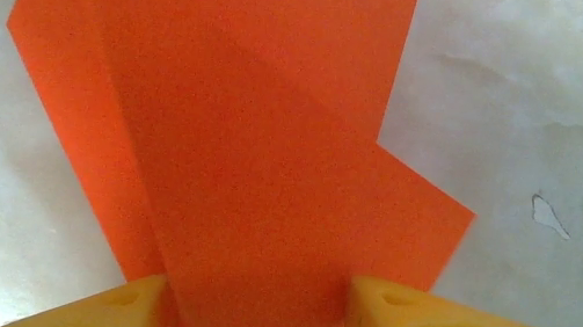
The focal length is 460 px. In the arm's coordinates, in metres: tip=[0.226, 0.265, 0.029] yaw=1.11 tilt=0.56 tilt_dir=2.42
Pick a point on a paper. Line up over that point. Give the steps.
Paper: pixel (260, 77)
Where the gripper would land: (254, 285)
Error right in the image ≈ 0.003 m
Error up in the image ≈ 0.050 m
Image right, in the arm's axes = (cos(yaw), sin(yaw)) = (cos(1.11), sin(1.11)) = (0.445, 0.896)
Image up, in the arm's axes = (-sin(yaw), cos(yaw)) = (-0.896, 0.445)
Move = error right * image right + error up * image up = 0.003 * (0.445, 0.896) + 0.050 * (-0.896, 0.445) = (-0.043, 0.025) m
Goal = tip + move = (0.226, 0.265) + (-0.043, 0.025) = (0.183, 0.290) m
Distance to move = sqrt((-0.043)^2 + 0.025^2) = 0.050 m
Lined up to begin with (within 0.02 m)? 0.050 >= 0.02, so no
